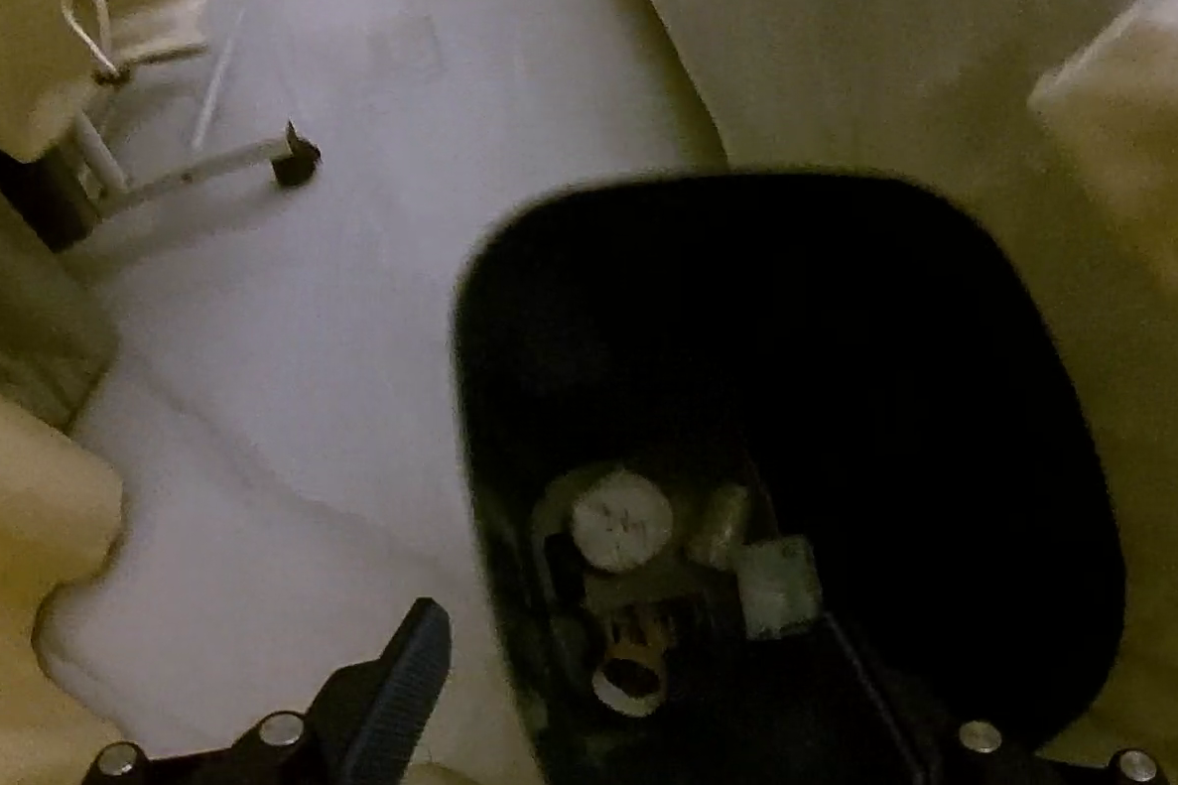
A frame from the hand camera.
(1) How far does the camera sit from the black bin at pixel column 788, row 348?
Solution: Estimated at 300 mm.
